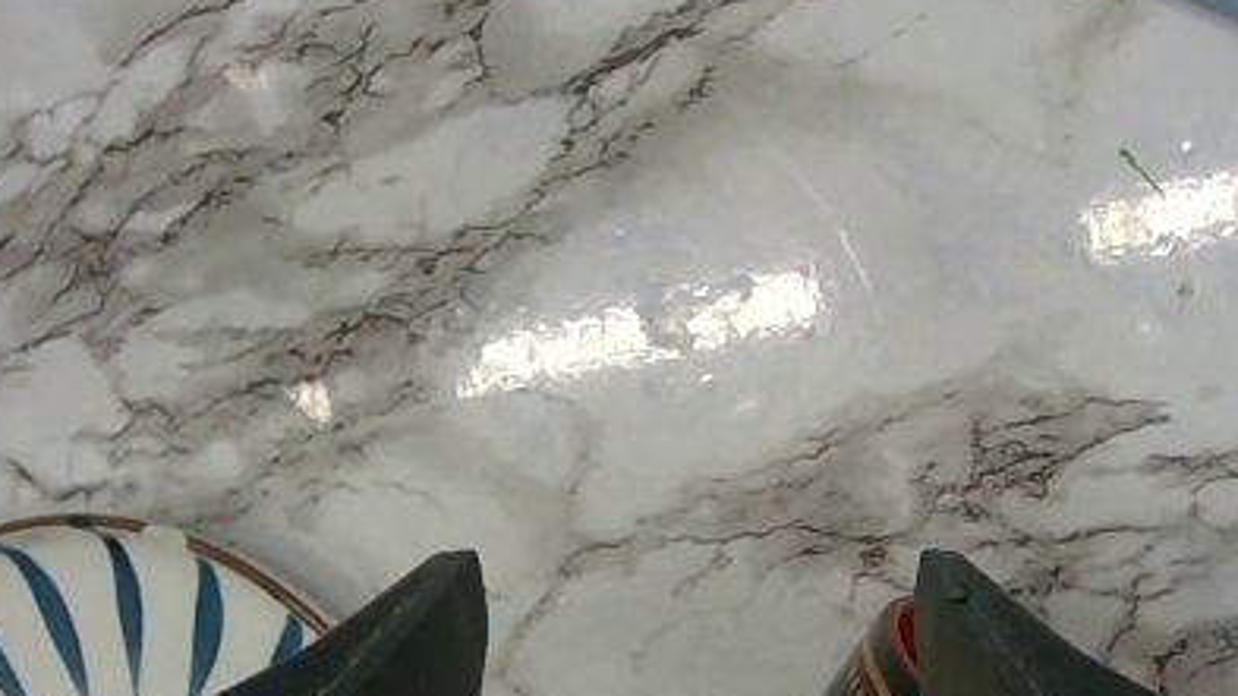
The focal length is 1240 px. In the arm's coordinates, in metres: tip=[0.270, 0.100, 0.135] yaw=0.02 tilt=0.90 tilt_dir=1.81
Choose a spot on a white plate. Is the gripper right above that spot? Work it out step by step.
White plate: pixel (48, 637)
Going straight down, the gripper lands at: (871, 513)
Offset right in the picture ≈ -0.211 m
Offset up in the picture ≈ -0.033 m
Picture right, in the arm's axes = (cos(yaw), sin(yaw)) = (cos(0.02), sin(0.02)) = (1.000, 0.020)
Picture up, in the arm's axes = (-sin(yaw), cos(yaw)) = (-0.020, 1.000)
Move = offset right × picture right + offset up × picture up = -0.211 × (1.000, 0.020) + (-0.033) × (-0.020, 1.000) = (-0.210, -0.037) m
New position = tip + move = (0.270, 0.100) + (-0.210, -0.037) = (0.060, 0.063) m
Length of the move = √((-0.210)² + (-0.037)²) = 0.213 m
Lined up (within 0.02 m)? 0.213 ≥ 0.02, so no
